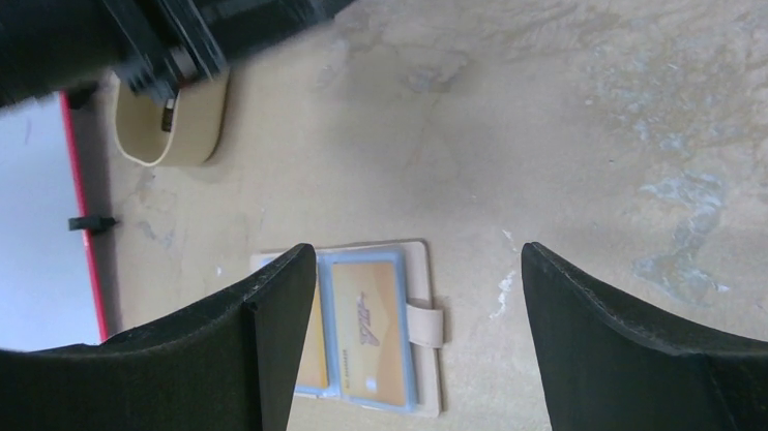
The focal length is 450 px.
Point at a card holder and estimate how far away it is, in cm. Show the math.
Location: (376, 327)
Opposite edges: (367, 407), (392, 243)
Size in the image = √((392 − 367)² + (407 − 243)²) = 166 px
Real size ≈ 10.7 cm
Depth = focal length × real size / size in the image = 450 × 10.7 / 166 = 29.0 cm
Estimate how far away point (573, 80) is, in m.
0.223
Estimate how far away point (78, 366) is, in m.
0.047
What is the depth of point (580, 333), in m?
0.096
